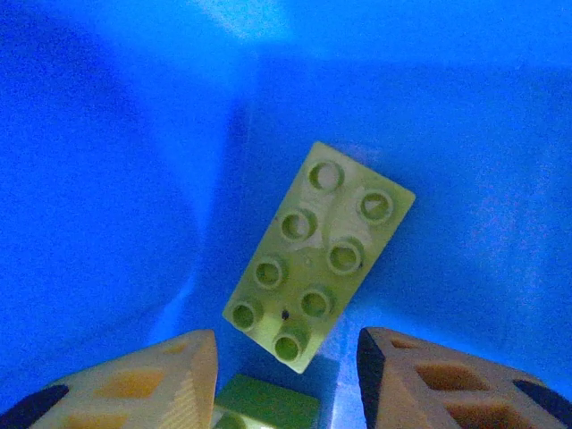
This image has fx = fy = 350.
how should the end effector move to reach the eight-stud lime brick located at 317,255, relative to itself
right: 0.3 inches; up: 0.7 inches; forward: 0.7 inches
whats the distance gripper tips -> the darker green brick located at 267,407
approximately 1.2 inches
